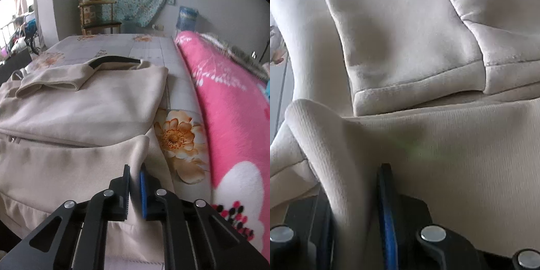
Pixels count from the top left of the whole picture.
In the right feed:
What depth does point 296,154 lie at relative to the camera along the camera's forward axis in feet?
0.409

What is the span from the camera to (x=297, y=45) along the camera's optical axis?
16.7 centimetres

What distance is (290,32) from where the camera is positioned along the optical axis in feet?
0.580

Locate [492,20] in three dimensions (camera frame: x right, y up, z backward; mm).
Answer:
(46, 56, -150)

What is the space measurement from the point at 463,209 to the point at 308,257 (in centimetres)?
5.9

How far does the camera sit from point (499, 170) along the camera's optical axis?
11.6 cm

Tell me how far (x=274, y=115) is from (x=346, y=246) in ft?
0.359

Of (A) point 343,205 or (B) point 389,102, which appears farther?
(B) point 389,102

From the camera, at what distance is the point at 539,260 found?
7.3 cm

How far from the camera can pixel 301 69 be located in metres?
0.157

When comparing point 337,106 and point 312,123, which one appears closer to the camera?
point 312,123

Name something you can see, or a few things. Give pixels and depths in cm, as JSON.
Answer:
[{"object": "large cream hoodie", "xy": [535, 17], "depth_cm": 15.5}]

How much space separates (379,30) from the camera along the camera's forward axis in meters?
0.163

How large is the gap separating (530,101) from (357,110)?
0.075 meters

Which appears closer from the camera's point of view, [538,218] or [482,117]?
[538,218]

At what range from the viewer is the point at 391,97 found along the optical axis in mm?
136

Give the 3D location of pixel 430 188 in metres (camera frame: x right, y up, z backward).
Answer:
(0.010, -0.020, -0.117)

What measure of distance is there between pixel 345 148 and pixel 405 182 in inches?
1.03
